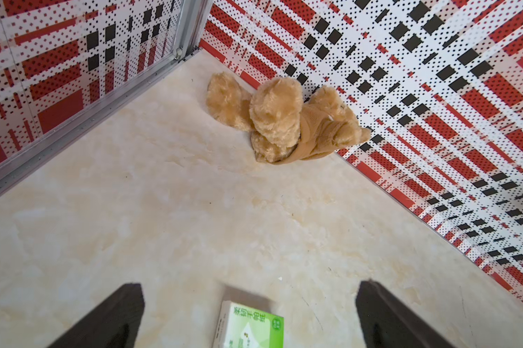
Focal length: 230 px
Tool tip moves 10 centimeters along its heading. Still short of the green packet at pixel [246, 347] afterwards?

No.

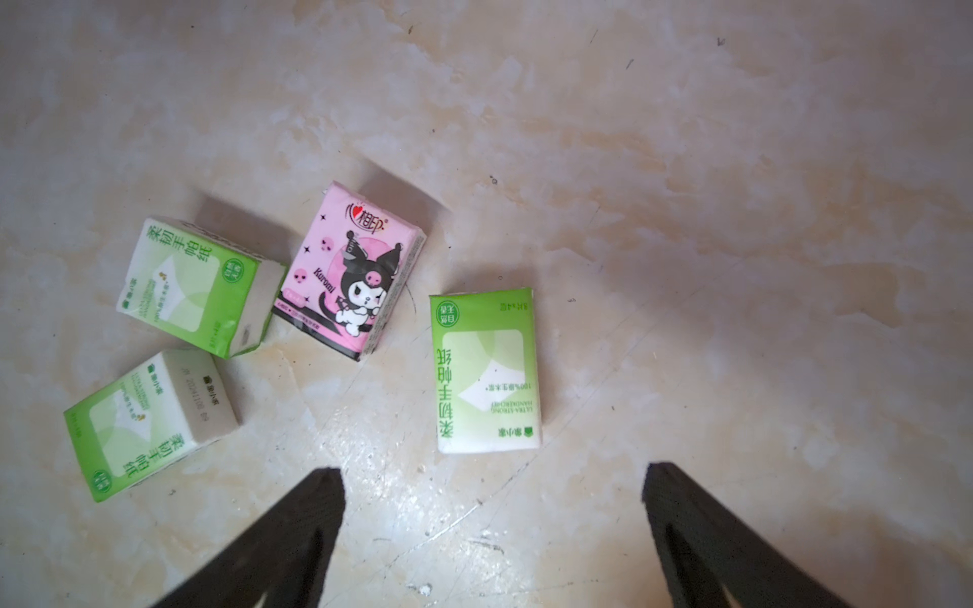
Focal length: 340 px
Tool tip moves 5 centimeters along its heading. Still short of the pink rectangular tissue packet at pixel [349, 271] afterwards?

Yes.

